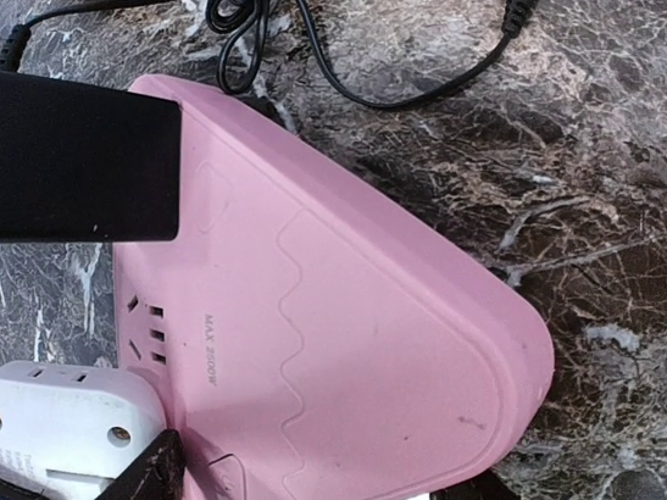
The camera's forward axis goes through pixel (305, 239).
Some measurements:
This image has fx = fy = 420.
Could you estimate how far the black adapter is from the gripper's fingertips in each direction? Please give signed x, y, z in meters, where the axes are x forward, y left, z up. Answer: -0.017, 0.048, 0.066
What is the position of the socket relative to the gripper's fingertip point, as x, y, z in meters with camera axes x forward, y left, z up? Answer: -0.030, -0.007, 0.035
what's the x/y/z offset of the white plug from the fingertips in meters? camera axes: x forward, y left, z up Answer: -0.012, 0.058, 0.010
